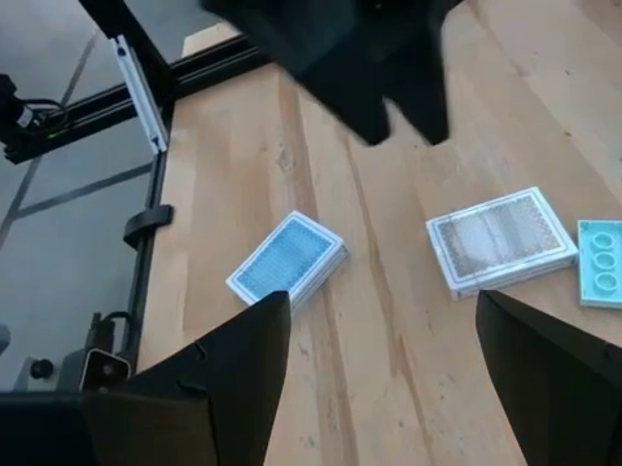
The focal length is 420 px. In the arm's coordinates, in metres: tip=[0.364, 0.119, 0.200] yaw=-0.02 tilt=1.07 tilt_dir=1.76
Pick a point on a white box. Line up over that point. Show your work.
White box: pixel (504, 242)
Where the gripper would land: (472, 451)
Offset right in the image ≈ 0.049 m
Offset up in the image ≈ 0.131 m
Image right, in the arm's axes = (cos(yaw), sin(yaw)) = (cos(-0.02), sin(-0.02)) = (1.000, -0.020)
Image up, in the arm's axes = (-sin(yaw), cos(yaw)) = (0.020, 1.000)
Move = offset right * image right + offset up * image up = 0.049 * (1.000, -0.020) + 0.131 * (0.020, 1.000) = (0.052, 0.130) m
Target = tip + move = (0.364, 0.119) + (0.052, 0.130) = (0.416, 0.249) m
Length of the move = sqrt(0.052^2 + 0.130^2) = 0.140 m
Lined up already (within 0.02 m)? 0.140 >= 0.02, so no
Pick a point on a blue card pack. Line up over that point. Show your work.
Blue card pack: pixel (289, 259)
Where the gripper would land: (472, 451)
Offset right in the image ≈ -0.120 m
Offset up in the image ≈ 0.151 m
Image right, in the arm's axes = (cos(yaw), sin(yaw)) = (cos(-0.02), sin(-0.02)) = (1.000, -0.020)
Image up, in the arm's axes = (-sin(yaw), cos(yaw)) = (0.020, 1.000)
Move = offset right * image right + offset up * image up = -0.120 * (1.000, -0.020) + 0.151 * (0.020, 1.000) = (-0.117, 0.153) m
Target = tip + move = (0.364, 0.119) + (-0.117, 0.153) = (0.247, 0.272) m
Length of the move = sqrt((-0.117)^2 + 0.153^2) = 0.193 m
Lined up already (within 0.02 m)? 0.193 >= 0.02, so no
